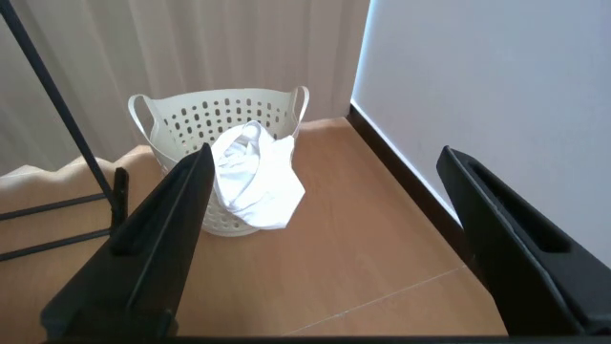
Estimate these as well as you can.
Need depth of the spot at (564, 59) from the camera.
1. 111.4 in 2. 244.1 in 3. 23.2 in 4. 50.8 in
3. 23.2 in
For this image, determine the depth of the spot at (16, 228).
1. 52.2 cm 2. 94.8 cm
2. 94.8 cm
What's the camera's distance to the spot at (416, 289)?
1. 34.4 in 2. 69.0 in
1. 34.4 in
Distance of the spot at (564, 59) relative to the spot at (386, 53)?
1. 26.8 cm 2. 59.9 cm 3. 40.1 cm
2. 59.9 cm
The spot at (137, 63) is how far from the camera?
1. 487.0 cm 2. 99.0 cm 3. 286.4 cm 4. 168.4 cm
2. 99.0 cm
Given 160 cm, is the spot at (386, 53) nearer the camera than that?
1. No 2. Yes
2. Yes
